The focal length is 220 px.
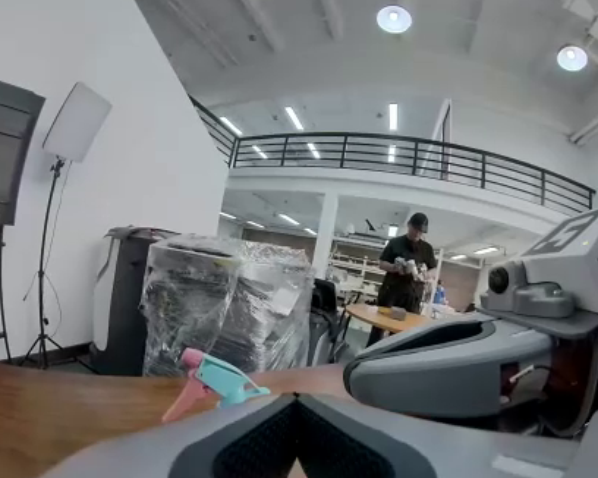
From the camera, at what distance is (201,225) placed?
92.62 inches

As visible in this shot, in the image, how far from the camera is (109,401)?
0.241 meters

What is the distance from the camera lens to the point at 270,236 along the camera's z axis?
6183mm

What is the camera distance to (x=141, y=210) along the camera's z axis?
5.088 ft

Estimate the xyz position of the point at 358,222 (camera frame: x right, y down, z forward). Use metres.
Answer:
(1.265, -0.381, 4.719)

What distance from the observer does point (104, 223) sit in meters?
1.241

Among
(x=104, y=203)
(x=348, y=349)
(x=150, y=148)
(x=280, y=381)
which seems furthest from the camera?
(x=348, y=349)

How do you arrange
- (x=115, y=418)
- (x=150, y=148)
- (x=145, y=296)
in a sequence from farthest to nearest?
(x=150, y=148) → (x=145, y=296) → (x=115, y=418)

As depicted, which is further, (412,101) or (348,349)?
(412,101)

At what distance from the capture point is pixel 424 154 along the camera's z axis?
3.890 metres

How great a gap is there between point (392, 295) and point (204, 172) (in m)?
2.305

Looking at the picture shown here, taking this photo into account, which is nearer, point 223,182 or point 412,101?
point 223,182

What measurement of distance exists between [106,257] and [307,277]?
126.4 centimetres

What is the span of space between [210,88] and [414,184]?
4887 millimetres

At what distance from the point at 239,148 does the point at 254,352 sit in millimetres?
5157

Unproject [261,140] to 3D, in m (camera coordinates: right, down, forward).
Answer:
(-0.816, -2.233, 4.881)

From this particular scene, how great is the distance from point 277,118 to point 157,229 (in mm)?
5046

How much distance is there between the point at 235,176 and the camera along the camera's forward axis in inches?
193.61

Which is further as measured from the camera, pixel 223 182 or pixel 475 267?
pixel 475 267

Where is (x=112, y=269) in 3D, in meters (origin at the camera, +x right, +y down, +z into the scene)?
(-1.093, 0.128, 1.058)

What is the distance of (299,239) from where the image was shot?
598.1 cm

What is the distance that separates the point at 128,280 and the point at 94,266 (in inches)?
19.10

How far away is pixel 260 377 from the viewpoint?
1.513ft
